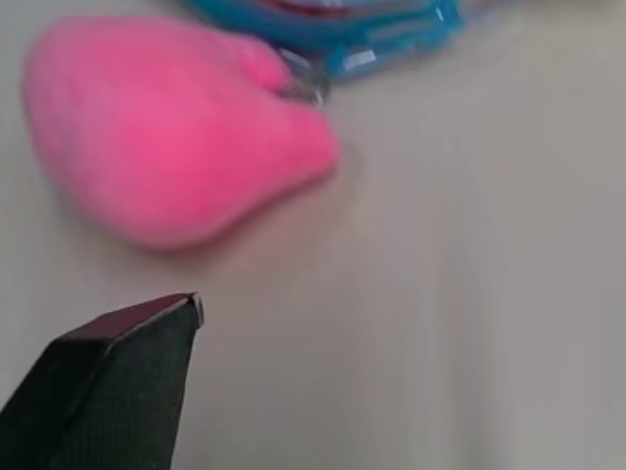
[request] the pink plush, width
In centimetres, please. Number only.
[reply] 8.4
